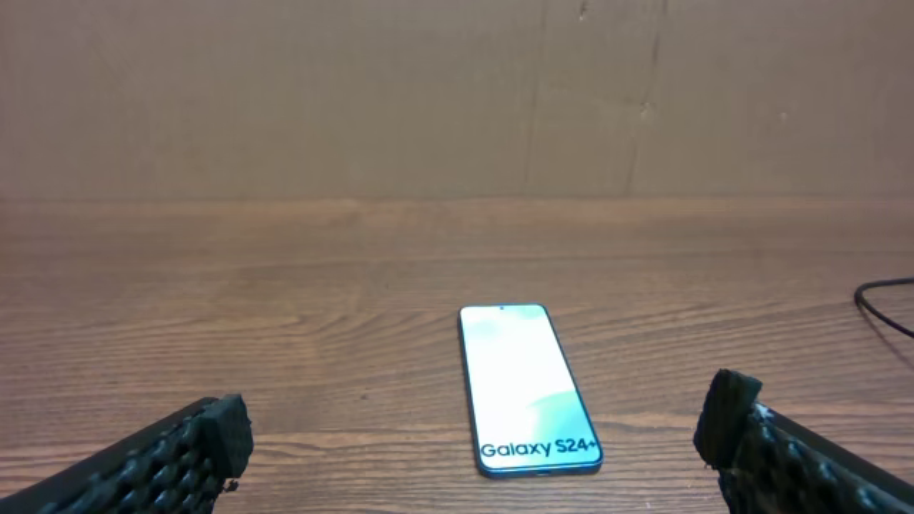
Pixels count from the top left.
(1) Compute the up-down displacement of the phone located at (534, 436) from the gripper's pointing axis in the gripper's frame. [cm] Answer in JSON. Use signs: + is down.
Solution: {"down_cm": 15.5}
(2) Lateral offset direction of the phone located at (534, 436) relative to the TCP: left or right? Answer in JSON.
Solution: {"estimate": "right"}
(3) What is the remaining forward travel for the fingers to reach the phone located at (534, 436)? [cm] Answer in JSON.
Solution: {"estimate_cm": 13.9}
